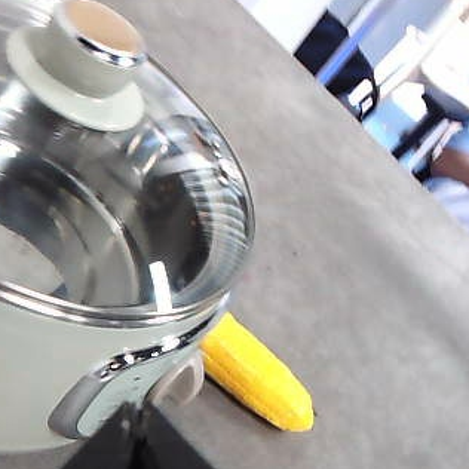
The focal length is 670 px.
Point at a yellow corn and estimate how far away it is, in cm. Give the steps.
Location: (241, 362)
Edge pixels: (241, 402), (278, 359)
Size in the image = sqrt((278 - 241)^2 + (402 - 359)^2) = 57 px
True size ≈ 4.0 cm
Depth = focal length * true size / size in the image = 670 * 4.0 / 57 = 47.0 cm
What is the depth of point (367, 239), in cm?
74.2
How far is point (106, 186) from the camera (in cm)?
44.8
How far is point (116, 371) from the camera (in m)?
0.296
